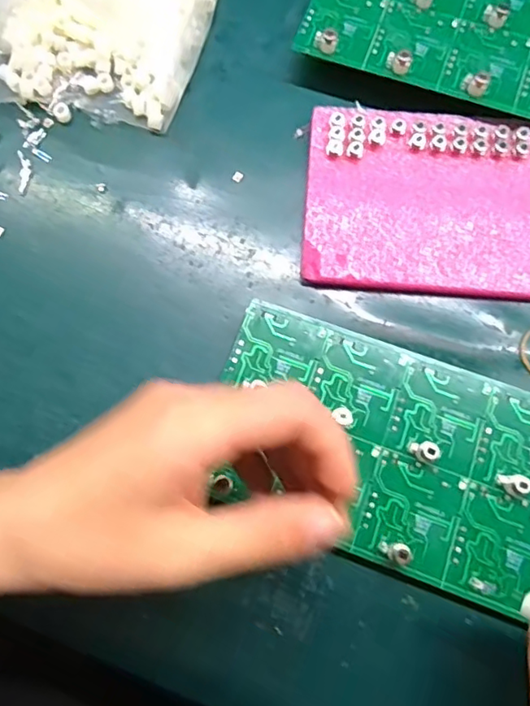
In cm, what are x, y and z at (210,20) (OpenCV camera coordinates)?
(-3.6, -21.9, 35.5)

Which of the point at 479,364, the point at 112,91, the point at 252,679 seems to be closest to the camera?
the point at 252,679

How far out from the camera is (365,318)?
31.8 centimetres

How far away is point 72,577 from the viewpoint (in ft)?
0.594

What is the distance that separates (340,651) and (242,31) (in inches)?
14.52

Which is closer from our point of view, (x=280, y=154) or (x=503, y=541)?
(x=503, y=541)

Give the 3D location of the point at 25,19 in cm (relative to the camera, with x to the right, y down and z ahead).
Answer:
(-15.2, -21.1, 33.6)

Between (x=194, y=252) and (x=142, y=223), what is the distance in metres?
0.037

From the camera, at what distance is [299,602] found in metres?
0.286

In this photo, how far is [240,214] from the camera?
1.098 feet

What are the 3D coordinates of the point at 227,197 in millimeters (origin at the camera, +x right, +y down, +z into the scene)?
(-23, -96, 337)

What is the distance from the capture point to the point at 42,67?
1.124 feet

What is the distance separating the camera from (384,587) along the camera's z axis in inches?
11.36

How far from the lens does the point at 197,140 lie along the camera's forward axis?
1.129 ft

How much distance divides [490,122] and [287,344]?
0.180m

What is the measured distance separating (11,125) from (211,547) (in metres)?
0.300

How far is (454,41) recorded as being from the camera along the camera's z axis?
334 mm

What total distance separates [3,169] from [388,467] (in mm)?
288

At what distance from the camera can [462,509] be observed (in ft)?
0.947

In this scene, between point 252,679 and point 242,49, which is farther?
point 242,49

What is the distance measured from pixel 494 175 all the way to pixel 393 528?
207mm

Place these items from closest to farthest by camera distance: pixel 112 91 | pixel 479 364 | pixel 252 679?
pixel 252 679 < pixel 479 364 < pixel 112 91

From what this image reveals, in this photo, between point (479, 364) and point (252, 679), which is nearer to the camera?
point (252, 679)
